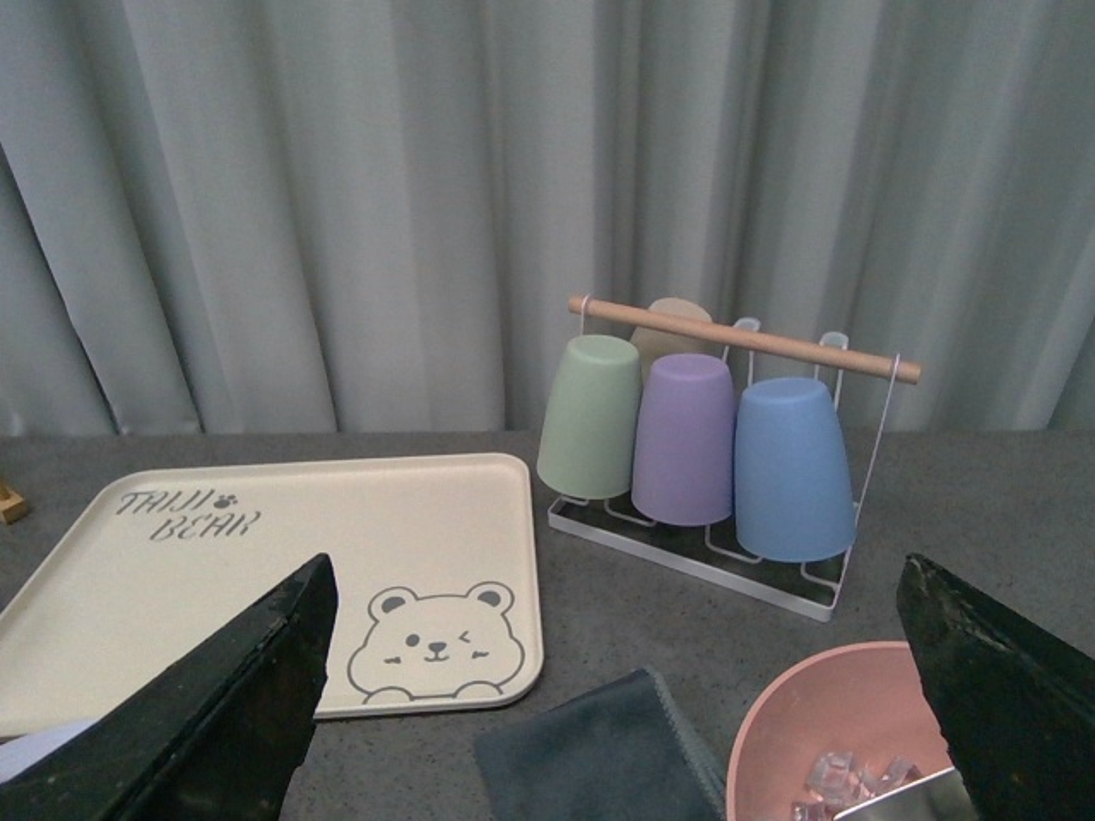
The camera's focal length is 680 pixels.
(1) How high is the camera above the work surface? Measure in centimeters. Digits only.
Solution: 35.6
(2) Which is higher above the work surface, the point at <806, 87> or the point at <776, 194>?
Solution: point at <806, 87>
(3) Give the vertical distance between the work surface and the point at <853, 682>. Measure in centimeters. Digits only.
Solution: 8.0
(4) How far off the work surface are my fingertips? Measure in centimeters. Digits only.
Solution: 28.7
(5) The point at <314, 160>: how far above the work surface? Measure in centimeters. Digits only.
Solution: 26.8
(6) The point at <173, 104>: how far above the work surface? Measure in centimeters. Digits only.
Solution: 31.6
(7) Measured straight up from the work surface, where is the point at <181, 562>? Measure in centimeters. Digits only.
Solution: 0.0
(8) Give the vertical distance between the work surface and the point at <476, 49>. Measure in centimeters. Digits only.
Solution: 35.0
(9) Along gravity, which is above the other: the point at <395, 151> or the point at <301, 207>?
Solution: point at <395, 151>
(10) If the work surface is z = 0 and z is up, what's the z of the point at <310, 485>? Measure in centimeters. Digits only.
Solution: 0.0
